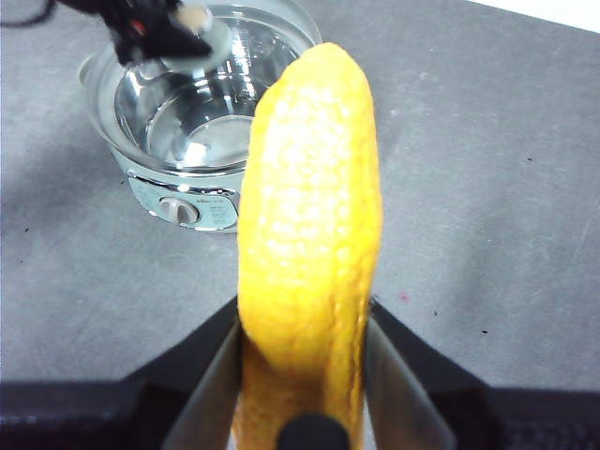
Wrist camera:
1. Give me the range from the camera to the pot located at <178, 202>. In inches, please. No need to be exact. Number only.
16
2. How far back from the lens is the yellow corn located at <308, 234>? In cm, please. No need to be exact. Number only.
9
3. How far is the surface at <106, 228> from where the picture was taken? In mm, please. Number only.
507
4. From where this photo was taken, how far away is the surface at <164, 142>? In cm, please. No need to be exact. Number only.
52
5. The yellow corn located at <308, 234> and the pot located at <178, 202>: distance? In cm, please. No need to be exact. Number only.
34
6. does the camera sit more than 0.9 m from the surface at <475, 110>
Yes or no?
no
